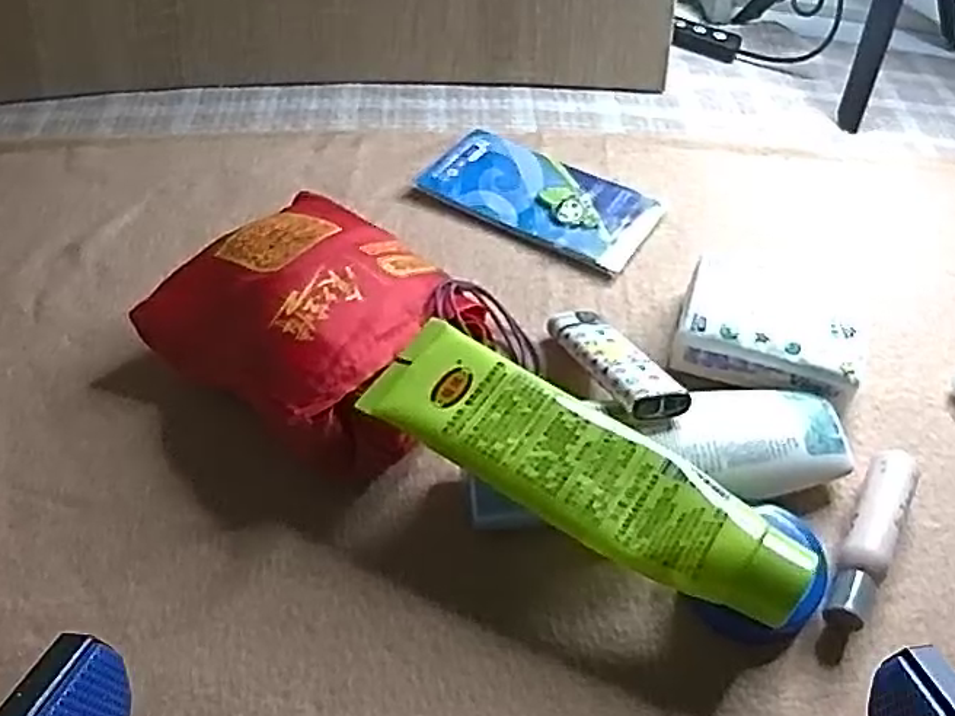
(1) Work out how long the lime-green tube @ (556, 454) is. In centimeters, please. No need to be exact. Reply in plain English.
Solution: Physically, the lime-green tube @ (556, 454) is about 15 centimeters in length.
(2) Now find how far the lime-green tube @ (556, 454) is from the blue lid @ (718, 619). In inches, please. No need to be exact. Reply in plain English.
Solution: In the real scene, the blue lid @ (718, 619) and the lime-green tube @ (556, 454) are separated by 3 inches, point to point.
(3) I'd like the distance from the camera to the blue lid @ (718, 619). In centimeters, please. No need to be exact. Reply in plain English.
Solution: In camera coordinates, the blue lid @ (718, 619) has a depth of 28 centimeters.
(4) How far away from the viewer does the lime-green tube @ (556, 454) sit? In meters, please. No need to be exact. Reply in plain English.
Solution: The camera is separated from the lime-green tube @ (556, 454) by 0.28 meters.
